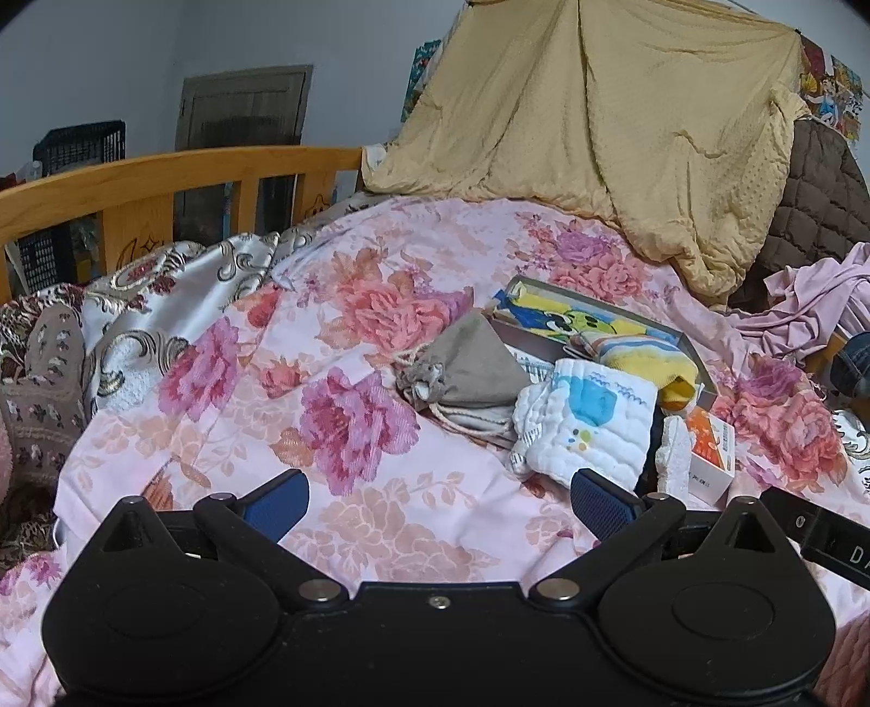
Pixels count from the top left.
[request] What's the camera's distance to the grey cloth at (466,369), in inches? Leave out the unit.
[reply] 16.0
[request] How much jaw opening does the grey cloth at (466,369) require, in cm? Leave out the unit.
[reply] 7.9
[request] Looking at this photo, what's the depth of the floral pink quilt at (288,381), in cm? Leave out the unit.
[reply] 35.0
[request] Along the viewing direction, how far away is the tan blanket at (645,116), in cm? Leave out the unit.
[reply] 95.8
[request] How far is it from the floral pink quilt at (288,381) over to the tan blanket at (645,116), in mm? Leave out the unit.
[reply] 1276
